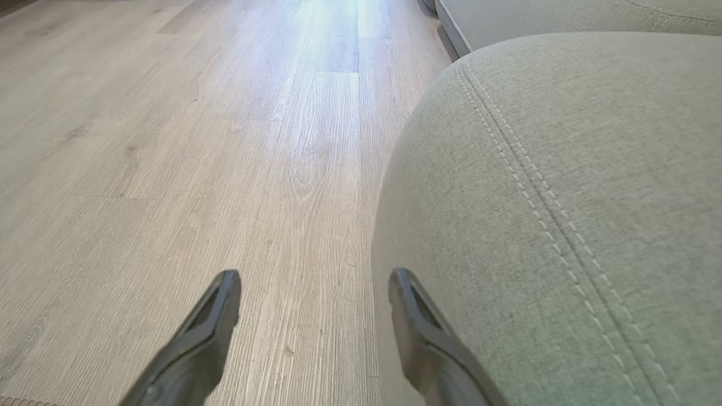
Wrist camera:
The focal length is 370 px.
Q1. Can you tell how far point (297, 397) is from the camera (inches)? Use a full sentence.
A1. The z-distance from the camera to point (297, 397) is 16.7 in.

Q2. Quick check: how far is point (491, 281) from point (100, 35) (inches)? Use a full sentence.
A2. In the real scene, point (491, 281) and point (100, 35) are separated by 64.9 in, point to point.

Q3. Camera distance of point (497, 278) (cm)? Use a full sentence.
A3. Along the camera's viewing axis, point (497, 278) is 17.1 cm out.

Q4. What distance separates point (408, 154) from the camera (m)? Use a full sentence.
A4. In this image, the depth of point (408, 154) is roughly 0.318 m.

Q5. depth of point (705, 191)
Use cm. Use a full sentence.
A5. The camera sees point (705, 191) at a depth of 16.0 cm.

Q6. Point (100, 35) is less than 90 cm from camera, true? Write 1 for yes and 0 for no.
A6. 0

